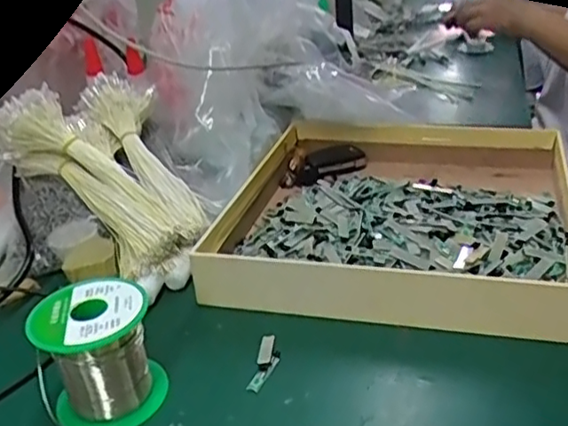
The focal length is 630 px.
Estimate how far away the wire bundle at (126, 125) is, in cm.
55.6
